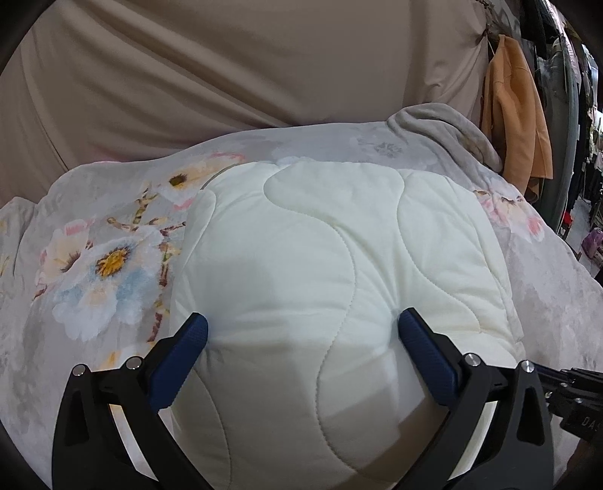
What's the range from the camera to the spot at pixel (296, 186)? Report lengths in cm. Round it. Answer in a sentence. Its depth is about 16 centimetres.
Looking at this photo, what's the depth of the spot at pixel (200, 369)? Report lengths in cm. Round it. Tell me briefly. Looks like 10 centimetres.
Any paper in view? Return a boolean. false
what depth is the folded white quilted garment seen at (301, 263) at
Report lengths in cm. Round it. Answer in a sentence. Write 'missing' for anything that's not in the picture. The folded white quilted garment seen at (301, 263) sits about 12 centimetres away.
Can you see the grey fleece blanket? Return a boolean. true
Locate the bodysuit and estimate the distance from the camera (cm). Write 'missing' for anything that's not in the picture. missing
